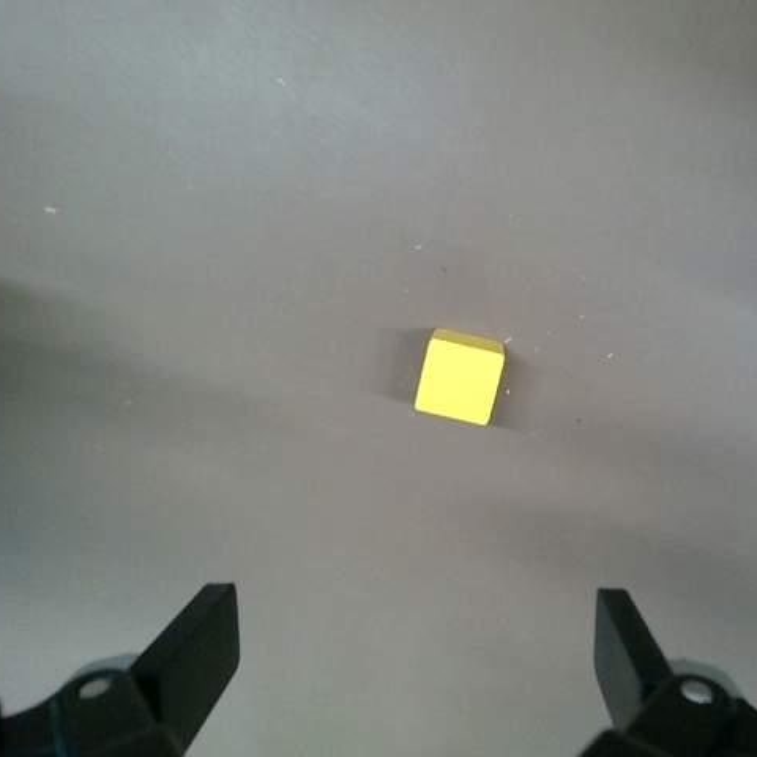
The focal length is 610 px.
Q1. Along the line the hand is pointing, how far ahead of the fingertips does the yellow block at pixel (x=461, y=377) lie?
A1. 9.3 in

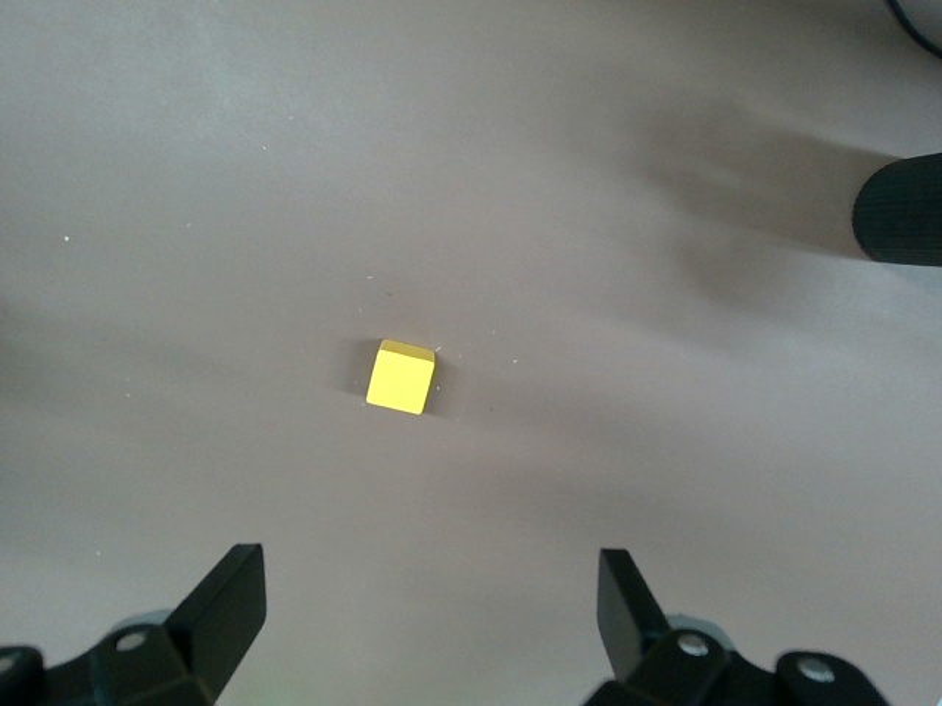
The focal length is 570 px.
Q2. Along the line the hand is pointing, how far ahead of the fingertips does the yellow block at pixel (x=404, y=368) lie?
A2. 12.9 in

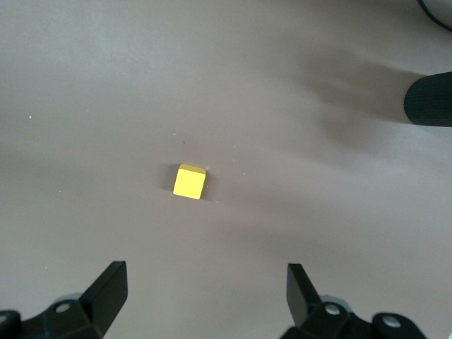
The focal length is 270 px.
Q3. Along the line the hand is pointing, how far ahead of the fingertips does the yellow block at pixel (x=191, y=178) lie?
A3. 13.0 in

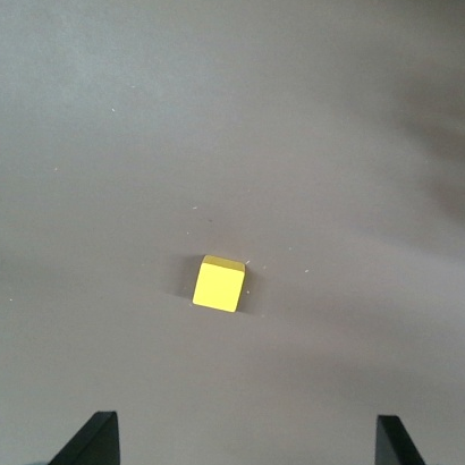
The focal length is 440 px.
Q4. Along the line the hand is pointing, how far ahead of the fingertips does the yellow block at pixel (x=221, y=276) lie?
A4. 13.0 in

